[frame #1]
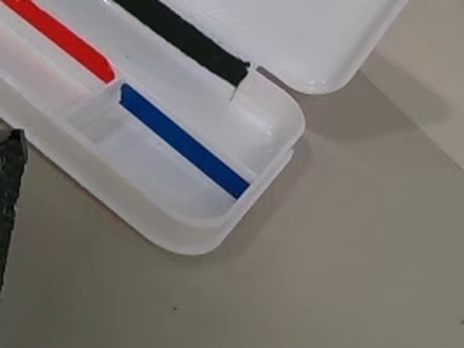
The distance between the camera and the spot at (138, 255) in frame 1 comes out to 0.22 m.
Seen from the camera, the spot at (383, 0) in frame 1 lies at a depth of 0.25 m.
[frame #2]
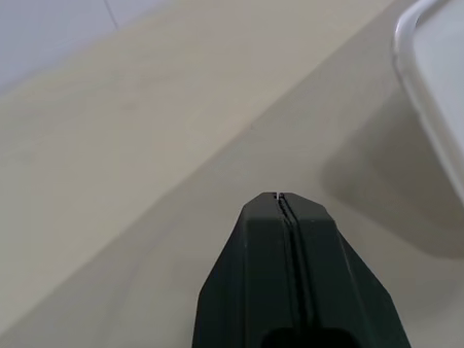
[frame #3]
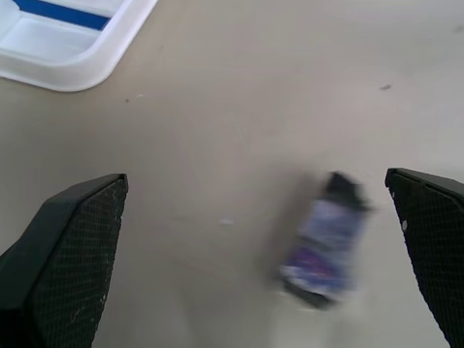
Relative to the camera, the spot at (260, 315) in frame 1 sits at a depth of 0.22 m.
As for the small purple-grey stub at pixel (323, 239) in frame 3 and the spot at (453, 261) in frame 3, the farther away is the small purple-grey stub at pixel (323, 239) in frame 3.
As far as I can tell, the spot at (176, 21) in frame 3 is 0.19 m from the camera.
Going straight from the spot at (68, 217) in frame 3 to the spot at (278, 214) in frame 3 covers 0.09 m.
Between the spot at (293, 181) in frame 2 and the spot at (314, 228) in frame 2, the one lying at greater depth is the spot at (293, 181) in frame 2.
